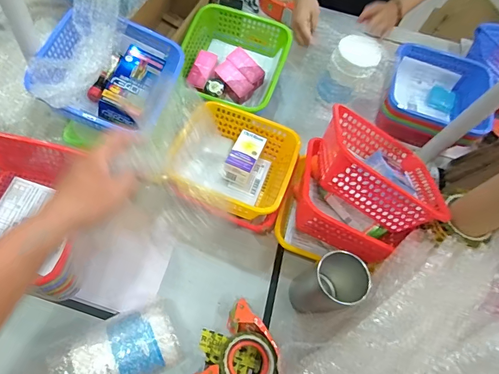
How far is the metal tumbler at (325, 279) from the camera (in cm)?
66.2
